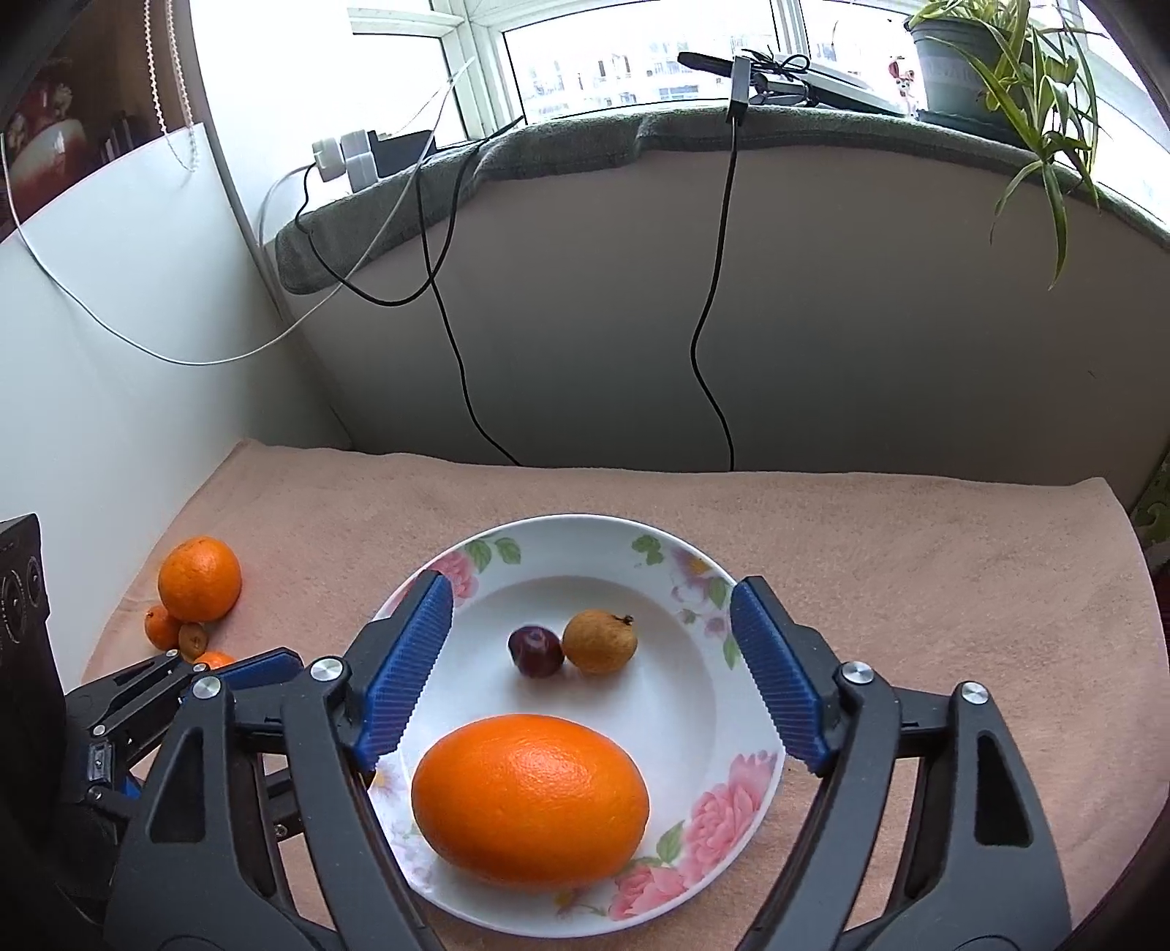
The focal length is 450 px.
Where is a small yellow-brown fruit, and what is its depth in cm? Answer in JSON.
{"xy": [599, 641], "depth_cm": 16.6}
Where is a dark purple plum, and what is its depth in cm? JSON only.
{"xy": [534, 648], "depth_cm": 17.4}
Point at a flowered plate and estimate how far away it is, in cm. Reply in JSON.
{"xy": [684, 708], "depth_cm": 15.2}
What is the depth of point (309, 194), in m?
0.399
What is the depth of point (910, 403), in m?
0.315
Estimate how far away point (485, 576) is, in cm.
20.2
